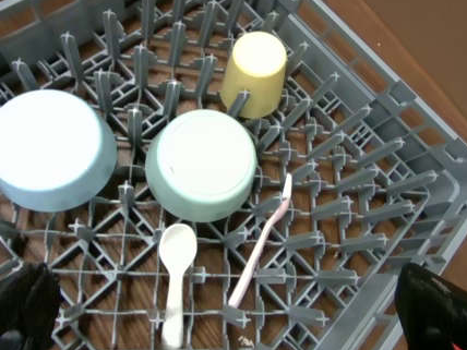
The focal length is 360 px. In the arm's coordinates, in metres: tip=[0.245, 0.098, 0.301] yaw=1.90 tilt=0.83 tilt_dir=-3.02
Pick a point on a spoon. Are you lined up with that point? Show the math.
Spoon: at (177, 276)
Where the gripper would land if it went straight down: (161, 285)
Offset right in the picture ≈ 0.013 m
Offset up in the picture ≈ 0.008 m
Picture right, in the arm's axes = (cos(yaw), sin(yaw)) = (cos(1.90), sin(1.90)) = (-0.323, 0.946)
Picture up, in the arm's axes = (-sin(yaw), cos(yaw)) = (-0.946, -0.323)
Move = offset right × picture right + offset up × picture up = 0.013 × (-0.323, 0.946) + 0.008 × (-0.946, -0.323) = (-0.012, 0.010) m
Target = tip + move = (0.245, 0.098) + (-0.012, 0.010) = (0.233, 0.108) m
Length of the move = √((-0.012)² + 0.010²) = 0.016 m
Lined up (within 0.02 m)? 0.016 < 0.02, so yes
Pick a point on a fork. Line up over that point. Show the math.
Fork: at (255, 256)
Where the gripper would land if it went straight down: (161, 285)
Offset right in the picture ≈ 0.096 m
Offset up in the picture ≈ 0.030 m
Picture right, in the arm's axes = (cos(yaw), sin(yaw)) = (cos(1.90), sin(1.90)) = (-0.323, 0.946)
Picture up, in the arm's axes = (-sin(yaw), cos(yaw)) = (-0.946, -0.323)
Move = offset right × picture right + offset up × picture up = 0.096 × (-0.323, 0.946) + 0.030 × (-0.946, -0.323) = (-0.059, 0.081) m
Target = tip + move = (0.245, 0.098) + (-0.059, 0.081) = (0.186, 0.179) m
Length of the move = √((-0.059)² + 0.081²) = 0.100 m
Already lined up (within 0.02 m)? 0.100 ≥ 0.02, so no
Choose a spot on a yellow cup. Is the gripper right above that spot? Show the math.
Yellow cup: at (255, 69)
Where the gripper would land if it went straight down: (161, 285)
Offset right in the picture ≈ 0.076 m
Offset up in the picture ≈ 0.212 m
Picture right, in the arm's axes = (cos(yaw), sin(yaw)) = (cos(1.90), sin(1.90)) = (-0.323, 0.946)
Picture up, in the arm's axes = (-sin(yaw), cos(yaw)) = (-0.946, -0.323)
Move = offset right × picture right + offset up × picture up = 0.076 × (-0.323, 0.946) + 0.212 × (-0.946, -0.323) = (-0.225, 0.003) m
Target = tip + move = (0.245, 0.098) + (-0.225, 0.003) = (0.020, 0.101) m
Length of the move = √((-0.225)² + 0.003²) = 0.225 m
Lined up (within 0.02 m)? 0.225 ≥ 0.02, so no
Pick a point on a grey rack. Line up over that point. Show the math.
Grey rack: at (423, 123)
Where the gripper would land if it went straight down: (161, 285)
Offset right in the picture ≈ 0.297 m
Offset up in the picture ≈ 0.187 m
Picture right, in the arm's axes = (cos(yaw), sin(yaw)) = (cos(1.90), sin(1.90)) = (-0.323, 0.946)
Picture up, in the arm's axes = (-sin(yaw), cos(yaw)) = (-0.946, -0.323)
Move = offset right × picture right + offset up × picture up = 0.297 × (-0.323, 0.946) + 0.187 × (-0.946, -0.323) = (-0.273, 0.221) m
Target = tip + move = (0.245, 0.098) + (-0.273, 0.221) = (-0.028, 0.319) m
Length of the move = √((-0.273)² + 0.221²) = 0.351 m
Already lined up (within 0.02 m)? 0.351 ≥ 0.02, so no
